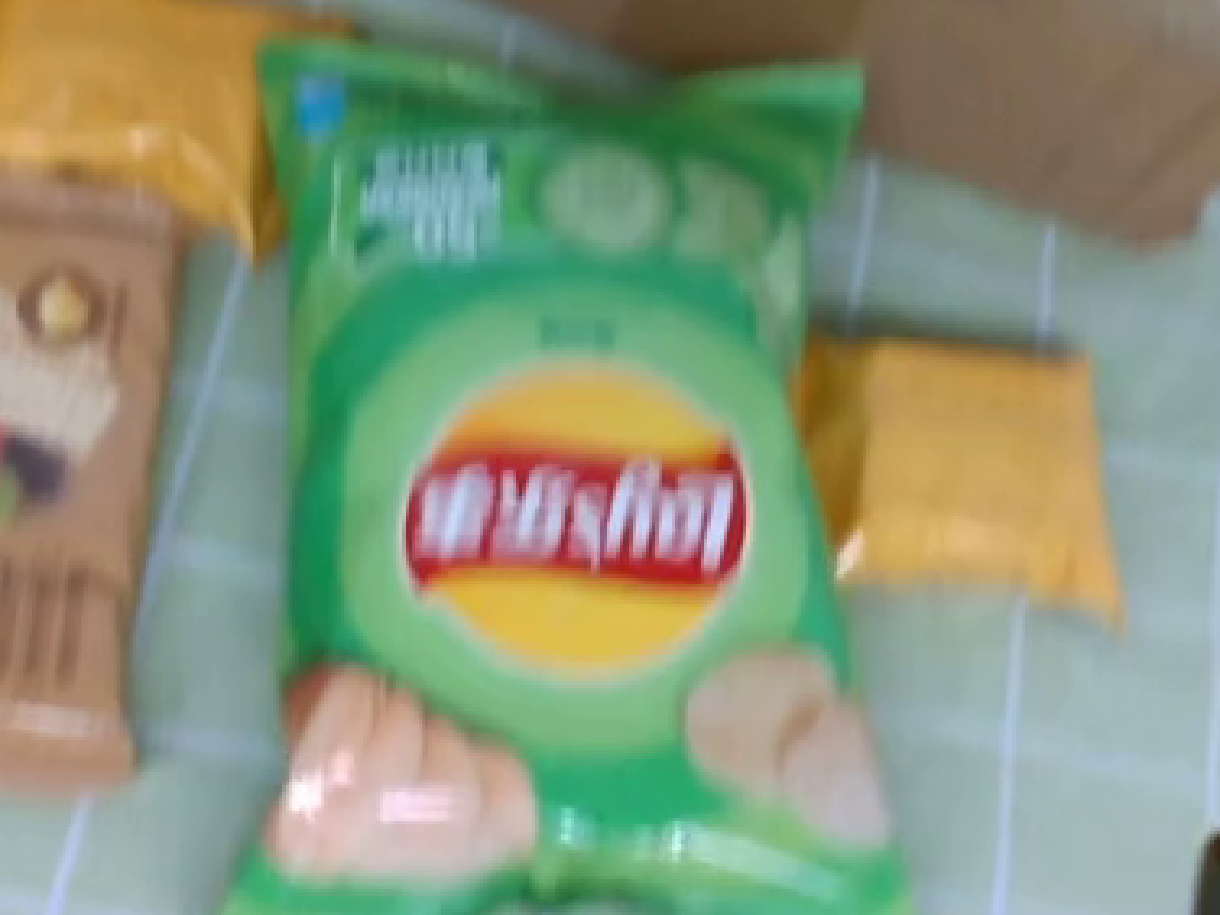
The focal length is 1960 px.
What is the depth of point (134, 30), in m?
0.44
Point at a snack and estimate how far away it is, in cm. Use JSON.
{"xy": [572, 686], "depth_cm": 37.0}
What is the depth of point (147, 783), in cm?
39.6
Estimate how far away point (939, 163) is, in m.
0.48
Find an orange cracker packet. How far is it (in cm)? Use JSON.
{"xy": [955, 452], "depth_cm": 43.4}
